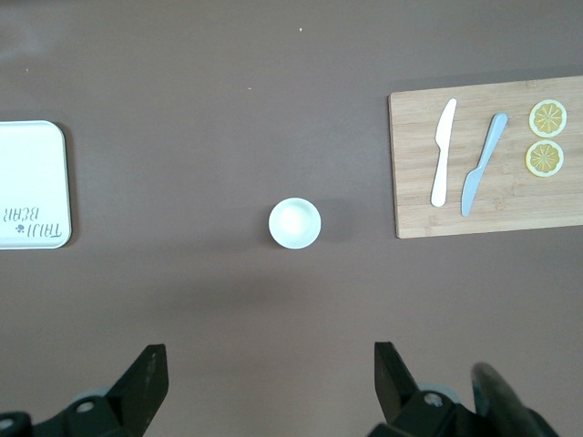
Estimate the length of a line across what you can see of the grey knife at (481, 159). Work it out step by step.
Physical size: about 16.4 cm
Edges: (461, 209), (501, 113)
Apparent size = sqrt((501 - 461)^2 + (209 - 113)^2) = 104 px
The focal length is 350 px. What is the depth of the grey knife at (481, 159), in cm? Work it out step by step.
Distance from the camera = focal length * physical size / apparent size = 350 * 16.4 / 104 = 55.2 cm
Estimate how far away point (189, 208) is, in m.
0.609
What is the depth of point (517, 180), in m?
0.571
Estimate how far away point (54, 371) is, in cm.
64.1
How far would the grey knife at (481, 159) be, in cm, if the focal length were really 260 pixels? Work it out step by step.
Distance from the camera = focal length * physical size / apparent size = 260 * 16.4 / 104 = 41.0 cm
